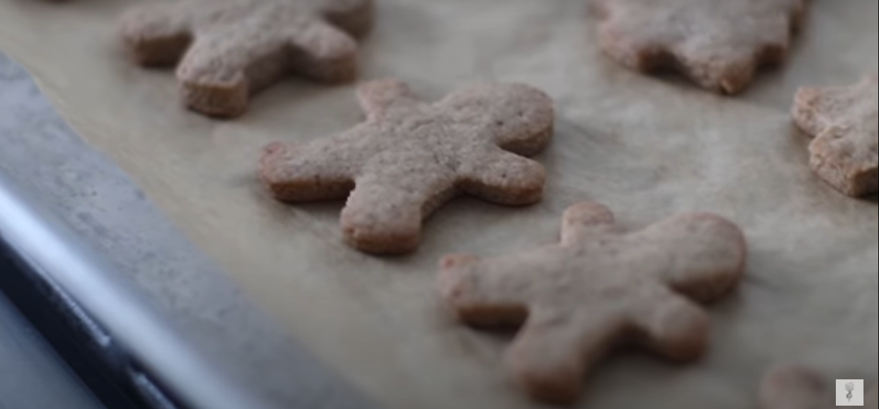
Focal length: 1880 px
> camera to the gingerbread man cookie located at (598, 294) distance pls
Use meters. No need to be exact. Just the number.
0.49
